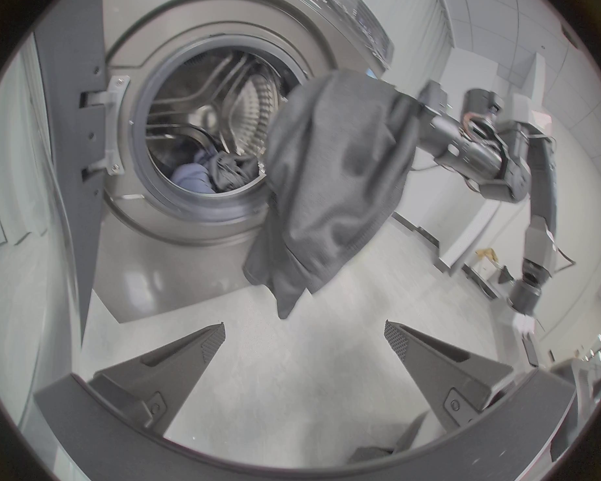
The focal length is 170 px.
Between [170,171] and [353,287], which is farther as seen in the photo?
[353,287]

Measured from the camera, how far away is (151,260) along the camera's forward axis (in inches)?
10.27

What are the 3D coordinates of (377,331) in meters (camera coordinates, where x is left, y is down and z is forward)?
(-0.314, 0.372, 0.606)

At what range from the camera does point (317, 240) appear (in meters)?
0.15

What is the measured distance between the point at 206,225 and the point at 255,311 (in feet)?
1.08

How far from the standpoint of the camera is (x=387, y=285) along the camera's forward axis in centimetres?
89.2

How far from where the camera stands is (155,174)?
0.19m

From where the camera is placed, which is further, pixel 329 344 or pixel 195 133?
pixel 329 344

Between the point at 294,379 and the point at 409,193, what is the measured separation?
2.58 m

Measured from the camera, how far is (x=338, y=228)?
149 millimetres

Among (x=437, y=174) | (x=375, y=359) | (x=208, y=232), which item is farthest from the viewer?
(x=437, y=174)

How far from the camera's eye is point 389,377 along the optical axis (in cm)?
45.0

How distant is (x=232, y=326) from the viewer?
44.2 centimetres

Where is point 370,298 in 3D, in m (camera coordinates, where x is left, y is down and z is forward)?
(-0.335, 0.276, 0.753)

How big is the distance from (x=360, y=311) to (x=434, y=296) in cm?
78.3

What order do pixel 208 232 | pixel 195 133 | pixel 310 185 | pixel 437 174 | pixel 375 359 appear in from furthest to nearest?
pixel 437 174
pixel 375 359
pixel 195 133
pixel 208 232
pixel 310 185

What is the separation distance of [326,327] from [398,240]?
1.40 metres

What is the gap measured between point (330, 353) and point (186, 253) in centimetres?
50.1

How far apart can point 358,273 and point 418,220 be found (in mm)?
1938

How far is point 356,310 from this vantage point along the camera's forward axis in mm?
665

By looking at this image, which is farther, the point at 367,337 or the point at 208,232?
the point at 367,337

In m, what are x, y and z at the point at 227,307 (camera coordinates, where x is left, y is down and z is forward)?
(0.227, 0.208, 0.480)

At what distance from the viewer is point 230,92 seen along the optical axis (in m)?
0.36
